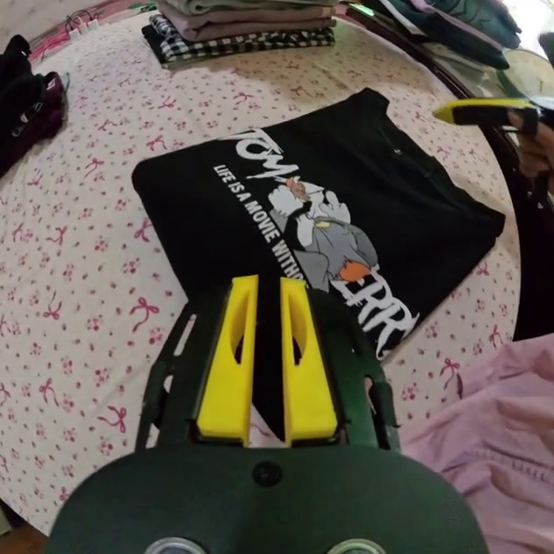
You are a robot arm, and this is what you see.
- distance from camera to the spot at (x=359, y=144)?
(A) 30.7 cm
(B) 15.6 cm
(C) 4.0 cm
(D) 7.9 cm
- A
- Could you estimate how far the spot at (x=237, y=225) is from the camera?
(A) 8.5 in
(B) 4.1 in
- A
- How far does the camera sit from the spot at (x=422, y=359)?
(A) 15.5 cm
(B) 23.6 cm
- B
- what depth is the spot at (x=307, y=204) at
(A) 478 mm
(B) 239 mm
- B
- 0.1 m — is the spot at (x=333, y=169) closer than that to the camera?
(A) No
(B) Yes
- A
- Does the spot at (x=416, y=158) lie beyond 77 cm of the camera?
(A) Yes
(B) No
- B
